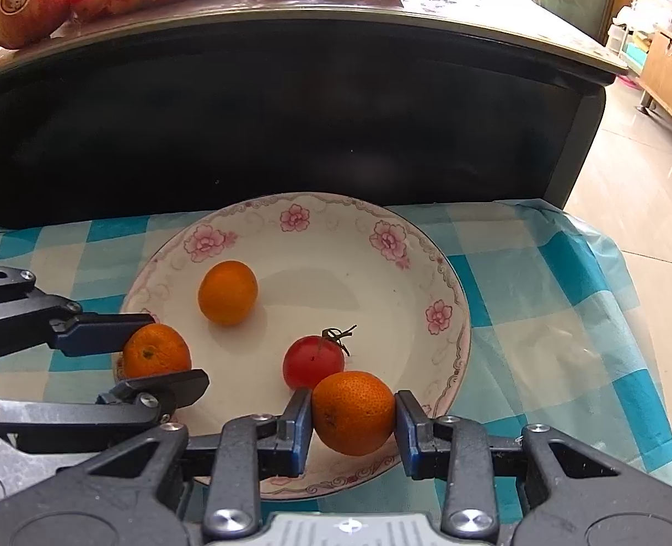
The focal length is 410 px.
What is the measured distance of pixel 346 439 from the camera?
0.405ft

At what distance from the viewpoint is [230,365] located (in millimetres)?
210

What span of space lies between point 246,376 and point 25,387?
15.5cm

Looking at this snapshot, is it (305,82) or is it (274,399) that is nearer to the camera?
(274,399)

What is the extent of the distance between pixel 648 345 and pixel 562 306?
7.4cm

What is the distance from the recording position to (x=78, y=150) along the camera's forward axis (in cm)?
26.6

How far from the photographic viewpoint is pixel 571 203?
2.573ft

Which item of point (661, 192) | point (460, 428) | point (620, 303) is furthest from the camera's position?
point (661, 192)

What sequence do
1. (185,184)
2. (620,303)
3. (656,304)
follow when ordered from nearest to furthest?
1. (620,303)
2. (185,184)
3. (656,304)

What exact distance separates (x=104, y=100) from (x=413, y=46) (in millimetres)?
209

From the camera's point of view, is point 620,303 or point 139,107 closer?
point 620,303

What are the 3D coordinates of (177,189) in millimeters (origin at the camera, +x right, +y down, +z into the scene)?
(-119, -64, 289)

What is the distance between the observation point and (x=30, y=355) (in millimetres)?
217

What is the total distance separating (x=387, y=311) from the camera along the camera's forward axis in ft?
0.739

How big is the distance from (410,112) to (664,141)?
146.3 cm

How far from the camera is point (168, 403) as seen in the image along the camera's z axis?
144 millimetres

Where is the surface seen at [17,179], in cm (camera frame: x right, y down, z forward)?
(-29.6, -9.3, 29.0)

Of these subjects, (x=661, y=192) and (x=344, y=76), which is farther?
(x=661, y=192)

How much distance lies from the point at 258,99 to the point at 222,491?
0.772 feet

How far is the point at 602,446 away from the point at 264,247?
0.229m

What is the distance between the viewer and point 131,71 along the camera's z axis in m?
0.226

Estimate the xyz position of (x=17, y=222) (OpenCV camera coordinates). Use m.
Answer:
(-0.306, -0.055, 0.307)

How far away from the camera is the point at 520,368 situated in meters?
0.206
